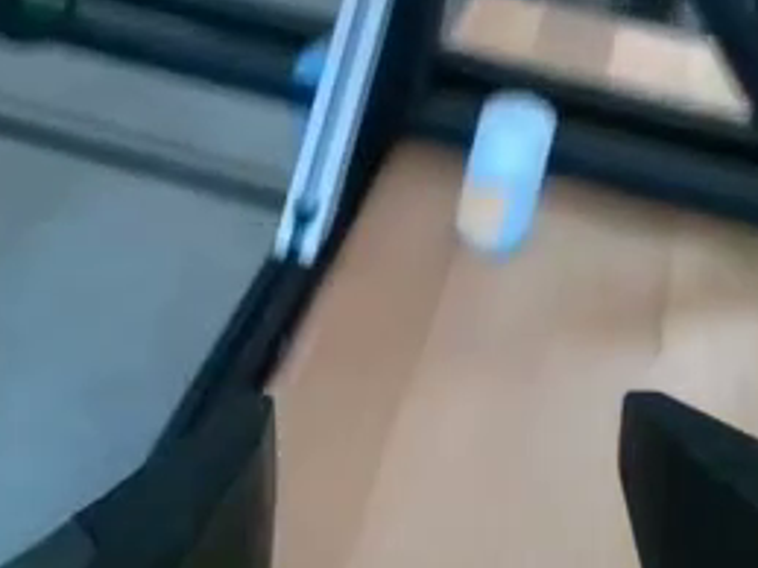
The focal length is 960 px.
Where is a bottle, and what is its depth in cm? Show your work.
Pixel: (513, 136)
Edge pixels: (486, 253), (524, 91)
Span in the image = sqrt((524 - 486)^2 + (253 - 91)^2) = 166 px
Physical span ≈ 7.4 cm
Distance from the camera = focal length * physical span / span in the image = 960 * 7.4 / 166 = 42.8 cm
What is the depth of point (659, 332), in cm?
40.6
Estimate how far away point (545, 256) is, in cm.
43.6
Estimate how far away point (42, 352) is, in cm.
136.3
